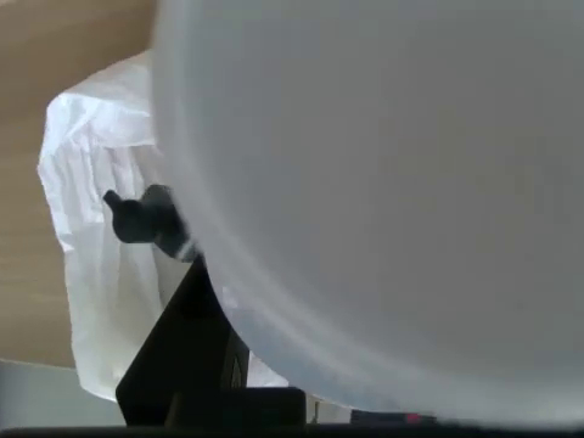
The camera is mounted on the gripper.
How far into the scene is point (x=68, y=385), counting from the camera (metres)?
1.327m

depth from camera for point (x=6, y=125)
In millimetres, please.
553mm

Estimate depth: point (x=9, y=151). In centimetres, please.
54.6cm

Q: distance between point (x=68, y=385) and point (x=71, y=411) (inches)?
3.3in

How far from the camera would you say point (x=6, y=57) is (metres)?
0.566m

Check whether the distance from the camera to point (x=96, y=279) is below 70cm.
Yes

